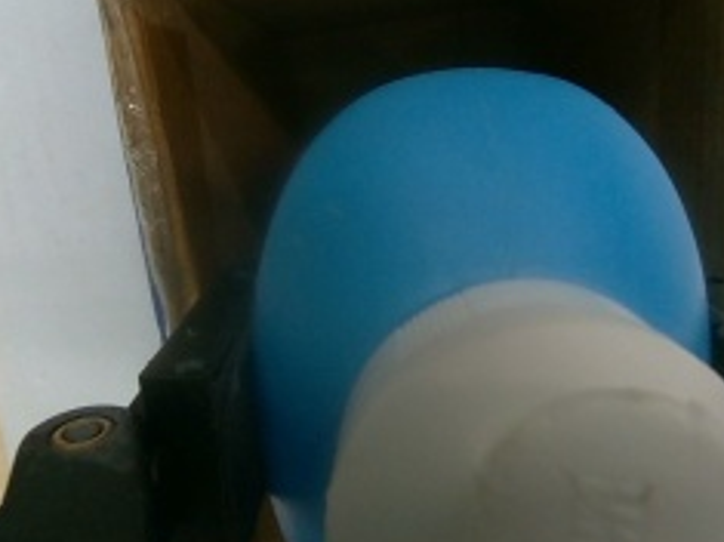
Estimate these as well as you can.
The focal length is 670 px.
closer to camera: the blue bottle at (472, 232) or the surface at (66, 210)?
The blue bottle at (472, 232) is closest.
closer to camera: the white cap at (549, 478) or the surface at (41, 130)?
The white cap at (549, 478) is closest.
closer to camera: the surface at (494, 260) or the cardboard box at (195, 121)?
The surface at (494, 260) is closest.
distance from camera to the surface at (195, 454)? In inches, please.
Its depth is about 2.8 inches.
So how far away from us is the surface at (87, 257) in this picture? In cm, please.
Looks like 28.5 centimetres.
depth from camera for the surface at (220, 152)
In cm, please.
It's about 14.1 centimetres away.
